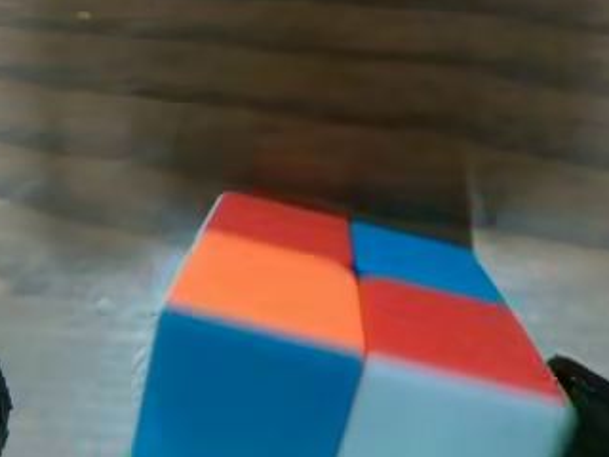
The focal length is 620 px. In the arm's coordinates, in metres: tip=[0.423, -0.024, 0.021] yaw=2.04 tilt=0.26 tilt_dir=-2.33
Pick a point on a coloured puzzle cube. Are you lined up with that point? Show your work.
Coloured puzzle cube: pixel (353, 397)
Going straight down, the gripper lands at: (251, 392)
Error right in the image ≈ 0.013 m
Error up in the image ≈ 0.013 m
Image right, in the arm's axes = (cos(yaw), sin(yaw)) = (cos(2.04), sin(2.04)) = (-0.452, 0.892)
Image up, in the arm's axes = (-sin(yaw), cos(yaw)) = (-0.892, -0.452)
Move = error right * image right + error up * image up = 0.013 * (-0.452, 0.892) + 0.013 * (-0.892, -0.452) = (-0.017, 0.006) m
Goal = tip + move = (0.423, -0.024) + (-0.017, 0.006) = (0.406, -0.018) m
Distance to move = sqrt((-0.017)^2 + 0.006^2) = 0.018 m
Lined up (within 0.02 m)? 0.018 < 0.02, so yes
